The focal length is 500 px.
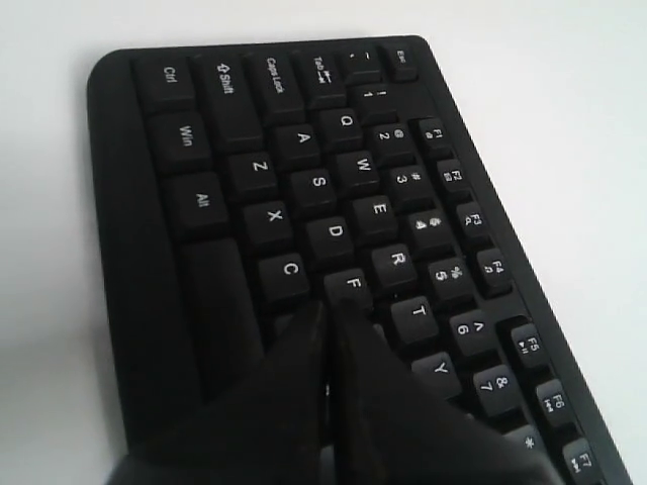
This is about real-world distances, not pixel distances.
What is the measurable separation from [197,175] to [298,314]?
77 mm

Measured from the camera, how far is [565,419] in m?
0.16

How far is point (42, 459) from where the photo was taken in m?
0.14

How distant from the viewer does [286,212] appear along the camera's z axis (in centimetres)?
16.7

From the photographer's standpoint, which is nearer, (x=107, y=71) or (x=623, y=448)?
(x=107, y=71)

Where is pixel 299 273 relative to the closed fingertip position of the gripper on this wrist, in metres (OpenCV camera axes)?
(-0.009, -0.017, 0.038)

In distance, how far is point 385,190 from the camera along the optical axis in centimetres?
18.3

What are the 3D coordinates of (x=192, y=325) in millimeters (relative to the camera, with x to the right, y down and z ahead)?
(-38, 30, 145)

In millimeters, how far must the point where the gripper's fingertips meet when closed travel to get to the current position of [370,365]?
38

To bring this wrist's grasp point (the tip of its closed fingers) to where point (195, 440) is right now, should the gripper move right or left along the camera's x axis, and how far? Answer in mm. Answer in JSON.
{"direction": "left", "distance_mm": 16}

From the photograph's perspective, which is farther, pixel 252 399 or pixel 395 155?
pixel 395 155

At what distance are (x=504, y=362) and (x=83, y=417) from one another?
0.13 metres

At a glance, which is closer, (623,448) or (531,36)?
(623,448)

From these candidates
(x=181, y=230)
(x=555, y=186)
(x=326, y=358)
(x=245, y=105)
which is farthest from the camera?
(x=555, y=186)

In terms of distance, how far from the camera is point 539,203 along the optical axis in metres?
0.23

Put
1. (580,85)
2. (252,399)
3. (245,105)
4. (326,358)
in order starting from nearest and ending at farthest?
(252,399)
(326,358)
(245,105)
(580,85)

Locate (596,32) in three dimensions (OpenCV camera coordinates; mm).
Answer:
(166, -114, 304)

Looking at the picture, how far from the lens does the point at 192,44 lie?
204mm

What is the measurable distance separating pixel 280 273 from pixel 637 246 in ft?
0.61

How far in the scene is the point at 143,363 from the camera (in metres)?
0.14

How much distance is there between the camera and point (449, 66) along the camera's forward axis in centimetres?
25.0

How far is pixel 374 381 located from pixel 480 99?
0.662 feet

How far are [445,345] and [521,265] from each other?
0.155 ft

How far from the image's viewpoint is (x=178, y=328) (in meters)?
0.14

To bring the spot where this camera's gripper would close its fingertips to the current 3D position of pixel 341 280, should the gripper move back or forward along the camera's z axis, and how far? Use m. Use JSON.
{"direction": "forward", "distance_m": 0.040}

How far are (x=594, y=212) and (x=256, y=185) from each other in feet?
0.56

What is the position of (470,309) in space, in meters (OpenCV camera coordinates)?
(0.051, 0.030, 0.172)
